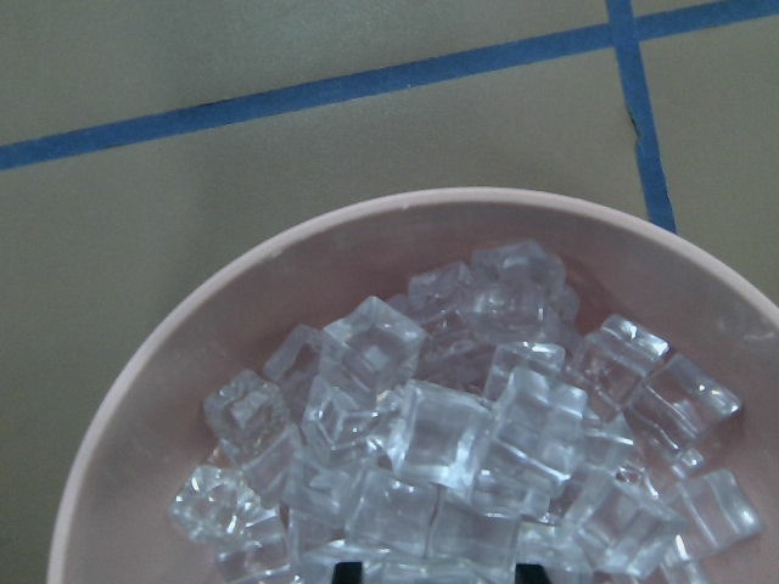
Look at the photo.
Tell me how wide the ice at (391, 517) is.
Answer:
2.2 centimetres.
